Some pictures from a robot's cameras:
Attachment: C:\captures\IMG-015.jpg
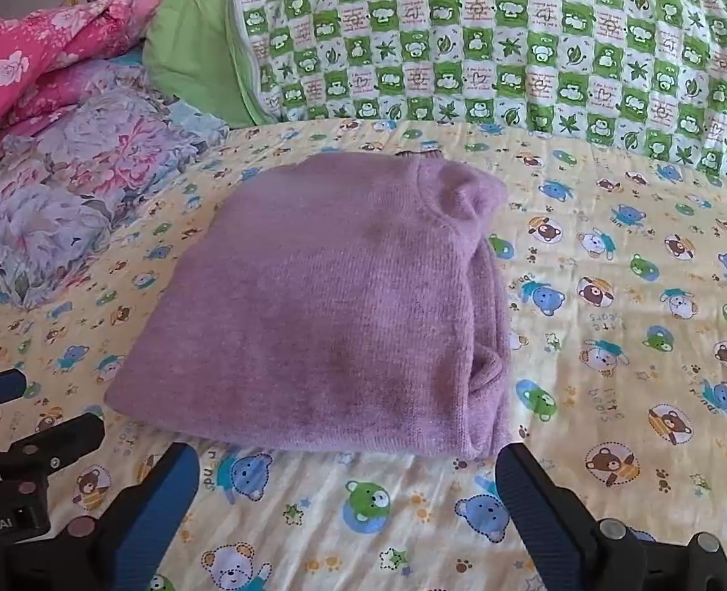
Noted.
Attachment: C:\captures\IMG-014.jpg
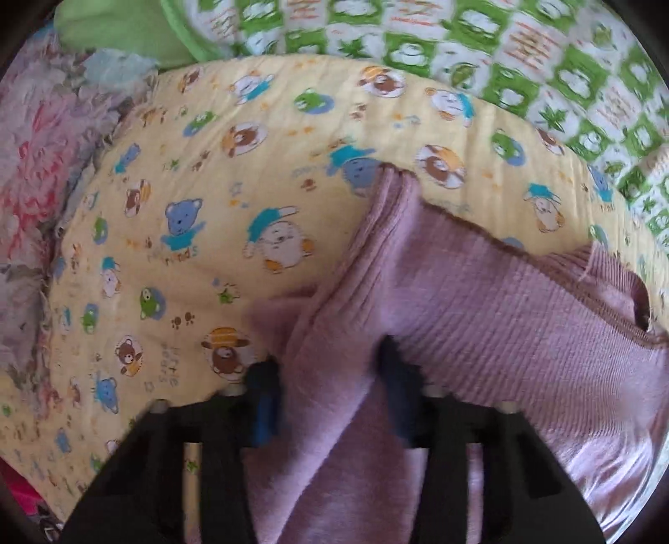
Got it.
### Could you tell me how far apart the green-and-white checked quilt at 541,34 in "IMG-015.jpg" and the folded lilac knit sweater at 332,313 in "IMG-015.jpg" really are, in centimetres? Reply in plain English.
approx 42.8 centimetres

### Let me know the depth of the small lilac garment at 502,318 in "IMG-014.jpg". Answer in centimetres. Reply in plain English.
9.5 centimetres or so.

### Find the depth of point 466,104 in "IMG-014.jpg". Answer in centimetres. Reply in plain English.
It's 13.9 centimetres away.

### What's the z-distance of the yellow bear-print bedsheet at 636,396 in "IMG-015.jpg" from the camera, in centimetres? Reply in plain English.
The depth is 19.0 centimetres.

